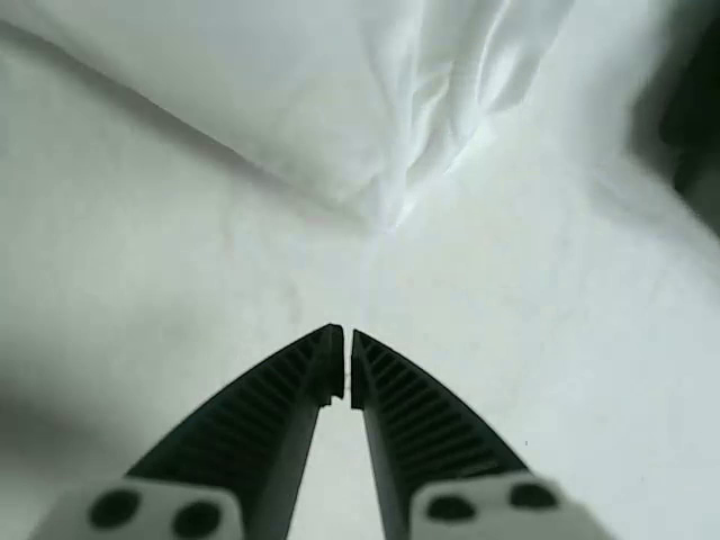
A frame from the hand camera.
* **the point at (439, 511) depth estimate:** 74 millimeters
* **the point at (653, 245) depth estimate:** 192 millimeters
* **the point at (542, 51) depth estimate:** 174 millimeters
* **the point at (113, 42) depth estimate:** 161 millimeters
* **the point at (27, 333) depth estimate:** 178 millimeters
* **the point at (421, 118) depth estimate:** 175 millimeters
